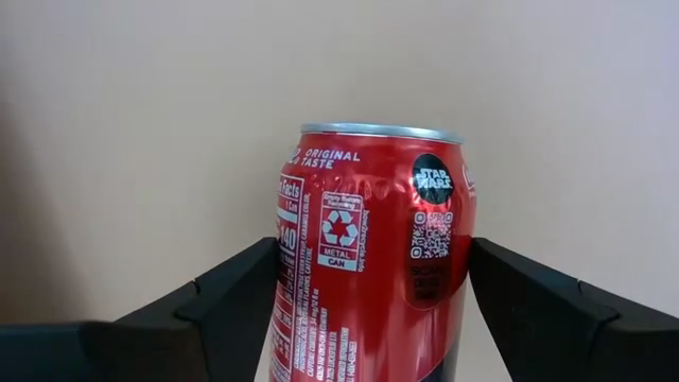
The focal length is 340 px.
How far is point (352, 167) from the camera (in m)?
0.083
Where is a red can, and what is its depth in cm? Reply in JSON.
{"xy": [378, 195], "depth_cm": 8.1}
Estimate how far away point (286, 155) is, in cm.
12.8
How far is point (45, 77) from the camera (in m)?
0.120
